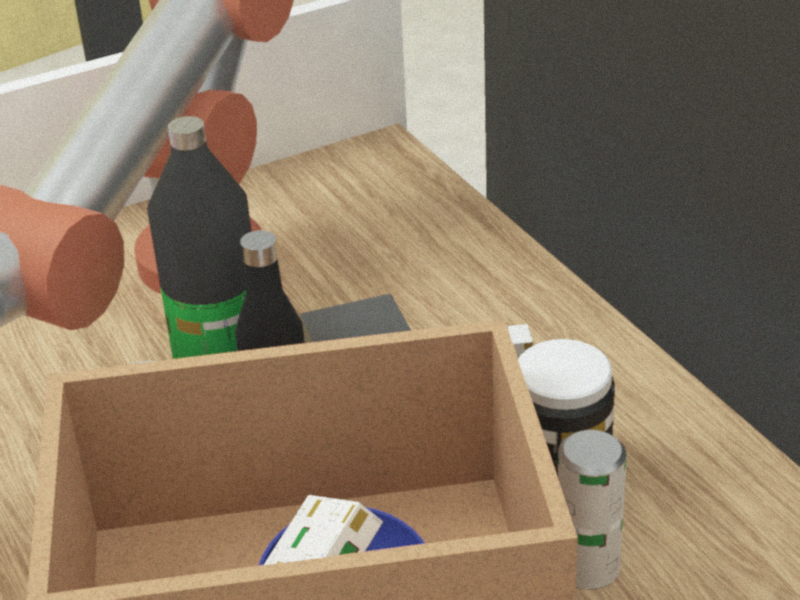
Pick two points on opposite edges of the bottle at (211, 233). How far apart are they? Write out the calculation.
True size ≈ 8.6 cm
Edge pixels: (152, 242), (250, 228)
Size in pixels = √((250 − 152)² + (242 − 228)²) = 99 px
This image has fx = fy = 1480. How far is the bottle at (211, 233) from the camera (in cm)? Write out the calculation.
Distance from the camera = focal length × true size ÷ size in pixels = 1480 × 8.6 ÷ 99 = 128.6 cm
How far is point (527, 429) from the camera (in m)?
1.12
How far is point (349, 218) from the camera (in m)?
1.69
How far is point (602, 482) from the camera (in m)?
1.14
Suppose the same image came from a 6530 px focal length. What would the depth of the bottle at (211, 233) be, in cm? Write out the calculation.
Distance from the camera = focal length × true size ÷ size in pixels = 6530 × 8.6 ÷ 99 = 567.3 cm
